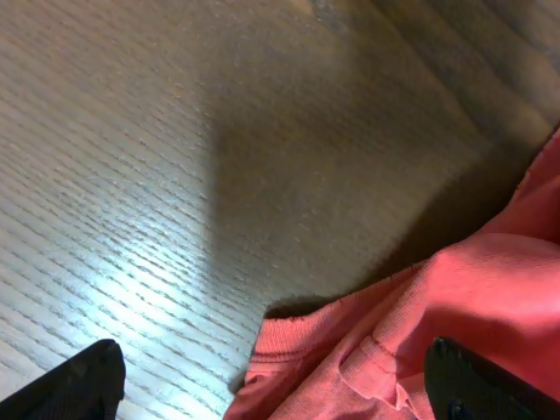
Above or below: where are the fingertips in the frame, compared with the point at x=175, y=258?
In the frame, the fingertips are below the point at x=175, y=258.

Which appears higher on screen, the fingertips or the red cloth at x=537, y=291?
In the picture, the red cloth at x=537, y=291 appears higher than the fingertips.

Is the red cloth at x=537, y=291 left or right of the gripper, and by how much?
3.7 inches right, approximately.

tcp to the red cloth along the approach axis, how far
1.6 inches.

